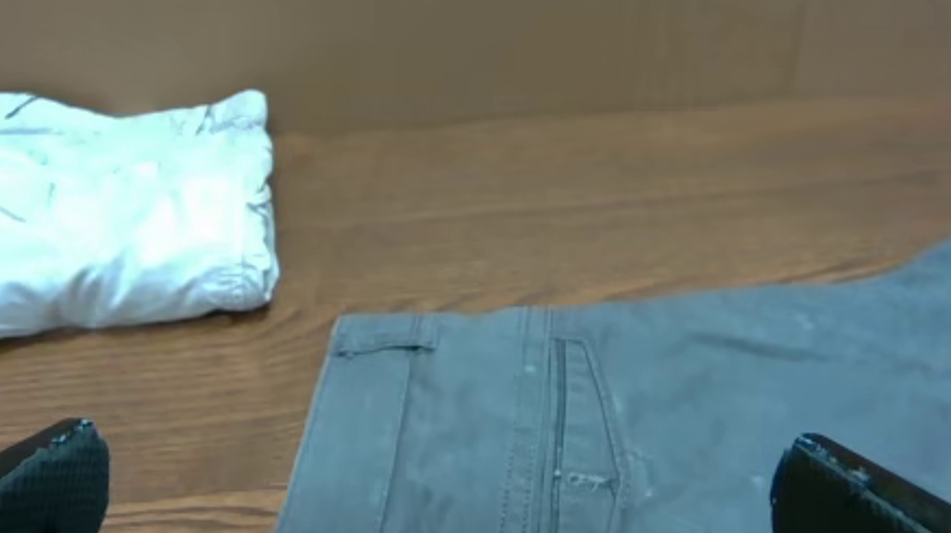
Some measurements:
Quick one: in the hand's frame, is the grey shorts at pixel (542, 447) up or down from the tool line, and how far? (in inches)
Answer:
down by 6.2
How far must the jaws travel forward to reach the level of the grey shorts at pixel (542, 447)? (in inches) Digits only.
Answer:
6.4
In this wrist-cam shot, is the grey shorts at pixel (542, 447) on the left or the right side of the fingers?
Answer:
right
